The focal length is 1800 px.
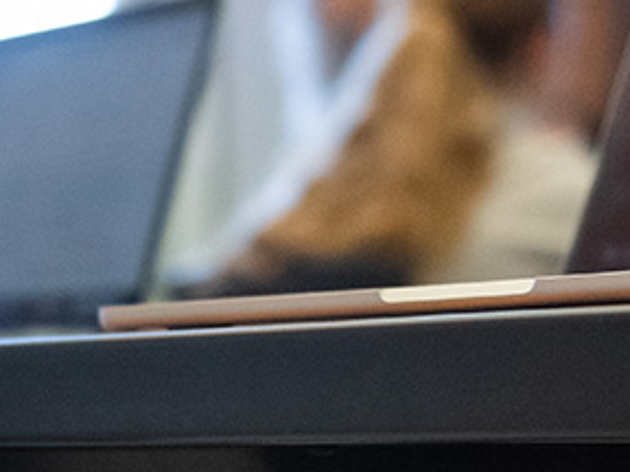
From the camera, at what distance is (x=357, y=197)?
2.31 meters

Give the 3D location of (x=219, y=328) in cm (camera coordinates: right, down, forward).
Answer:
(-3, 3, 51)

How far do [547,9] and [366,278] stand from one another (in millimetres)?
515

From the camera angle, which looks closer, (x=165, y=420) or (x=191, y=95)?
(x=165, y=420)

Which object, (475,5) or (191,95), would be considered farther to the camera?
(475,5)

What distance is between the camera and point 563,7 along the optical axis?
8.44ft

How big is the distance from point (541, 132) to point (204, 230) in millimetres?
2697

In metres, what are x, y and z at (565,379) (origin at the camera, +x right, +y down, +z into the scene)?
(0.06, 0.04, 0.45)

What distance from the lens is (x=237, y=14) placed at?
5.09 metres

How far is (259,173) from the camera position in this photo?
512cm

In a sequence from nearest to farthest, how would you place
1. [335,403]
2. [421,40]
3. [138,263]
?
[335,403] < [138,263] < [421,40]

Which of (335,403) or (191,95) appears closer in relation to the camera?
(335,403)

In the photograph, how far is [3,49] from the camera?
57.2 inches

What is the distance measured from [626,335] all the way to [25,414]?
0.20m

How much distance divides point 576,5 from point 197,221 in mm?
1242

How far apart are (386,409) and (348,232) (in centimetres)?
180

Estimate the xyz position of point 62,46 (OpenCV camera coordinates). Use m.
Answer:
(-0.20, -0.15, 1.44)

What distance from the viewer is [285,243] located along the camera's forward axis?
7.54 ft

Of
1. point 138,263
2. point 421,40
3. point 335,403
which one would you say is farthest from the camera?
point 421,40

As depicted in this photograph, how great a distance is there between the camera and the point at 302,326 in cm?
49

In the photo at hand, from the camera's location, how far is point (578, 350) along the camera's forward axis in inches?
17.4

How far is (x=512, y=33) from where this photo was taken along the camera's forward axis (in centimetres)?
238

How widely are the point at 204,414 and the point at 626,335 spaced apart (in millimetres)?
131
